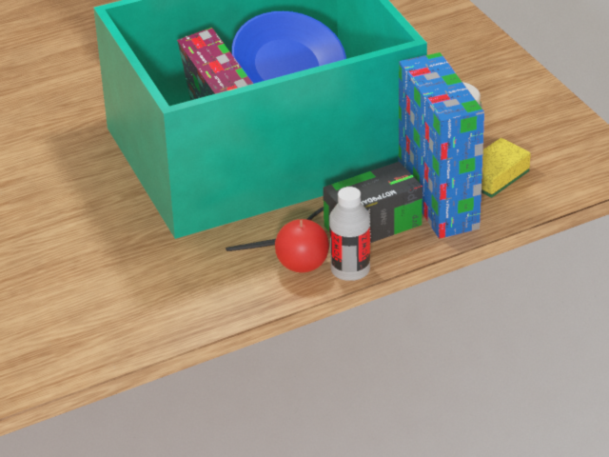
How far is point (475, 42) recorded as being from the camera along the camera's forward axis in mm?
3065

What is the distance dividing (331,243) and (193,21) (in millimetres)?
466

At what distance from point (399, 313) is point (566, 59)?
92.9cm

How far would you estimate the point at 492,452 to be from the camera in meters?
3.23

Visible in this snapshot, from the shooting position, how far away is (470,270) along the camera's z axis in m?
3.60

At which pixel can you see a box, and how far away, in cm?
[382,200], 263.2 cm

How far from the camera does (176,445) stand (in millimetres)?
3260

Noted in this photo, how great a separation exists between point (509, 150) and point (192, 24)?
0.52 meters

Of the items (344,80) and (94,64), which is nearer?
(344,80)

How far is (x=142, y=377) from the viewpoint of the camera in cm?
248.9

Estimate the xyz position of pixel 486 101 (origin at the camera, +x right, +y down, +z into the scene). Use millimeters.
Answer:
(285, -199, 2935)

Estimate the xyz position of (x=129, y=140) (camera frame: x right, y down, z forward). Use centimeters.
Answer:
(-25.9, -13.1, 278.4)

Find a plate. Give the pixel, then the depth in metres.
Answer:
[284,45], 2.820 metres

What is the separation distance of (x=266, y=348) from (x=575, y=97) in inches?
32.56

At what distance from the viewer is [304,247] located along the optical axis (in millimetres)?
2577

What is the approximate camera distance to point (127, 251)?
267.0 centimetres

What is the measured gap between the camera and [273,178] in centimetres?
269.9

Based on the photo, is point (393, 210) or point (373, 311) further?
point (373, 311)

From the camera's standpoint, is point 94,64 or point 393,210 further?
point 94,64
